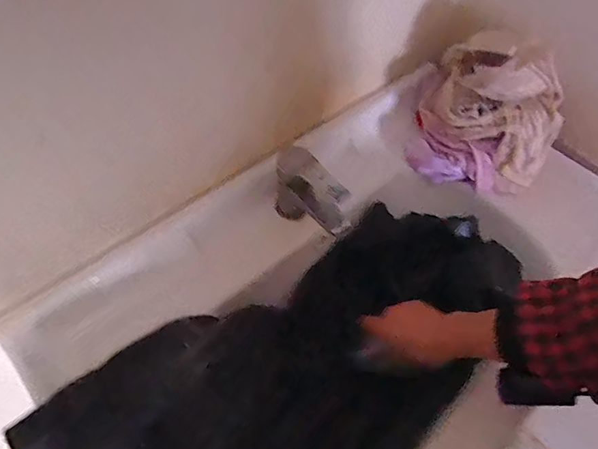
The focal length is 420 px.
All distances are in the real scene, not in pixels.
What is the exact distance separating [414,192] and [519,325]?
0.350 m

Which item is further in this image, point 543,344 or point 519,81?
point 519,81

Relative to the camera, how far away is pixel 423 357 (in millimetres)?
493

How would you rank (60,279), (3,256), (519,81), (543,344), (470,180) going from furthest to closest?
(470,180) > (519,81) > (60,279) > (3,256) > (543,344)

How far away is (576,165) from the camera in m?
0.647

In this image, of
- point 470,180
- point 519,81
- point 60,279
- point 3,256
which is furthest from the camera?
point 470,180

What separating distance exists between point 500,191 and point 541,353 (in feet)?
1.156

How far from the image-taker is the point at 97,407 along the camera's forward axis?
39.6 cm

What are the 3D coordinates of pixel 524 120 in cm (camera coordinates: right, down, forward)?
(33.2, -15.3, 61.1)

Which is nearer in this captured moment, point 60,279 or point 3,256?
point 3,256

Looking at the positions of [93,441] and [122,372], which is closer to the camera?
[93,441]

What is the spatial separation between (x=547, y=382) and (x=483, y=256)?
0.251 meters

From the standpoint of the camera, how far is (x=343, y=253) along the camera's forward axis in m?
0.638

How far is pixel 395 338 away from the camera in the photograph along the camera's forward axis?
1.689 ft

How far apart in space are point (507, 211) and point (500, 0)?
1.207 feet

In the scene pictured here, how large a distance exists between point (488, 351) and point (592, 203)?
355mm

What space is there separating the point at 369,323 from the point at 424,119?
1.190 ft

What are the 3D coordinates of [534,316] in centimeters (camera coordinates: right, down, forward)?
(20.5, 8.0, 35.9)

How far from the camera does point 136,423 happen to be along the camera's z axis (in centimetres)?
40.8

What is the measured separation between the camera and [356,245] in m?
0.639

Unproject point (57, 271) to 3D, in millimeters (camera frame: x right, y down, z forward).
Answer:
(-269, 52, 470)

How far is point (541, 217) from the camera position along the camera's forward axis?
2.070ft

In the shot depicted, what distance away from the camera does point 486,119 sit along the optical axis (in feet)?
2.026
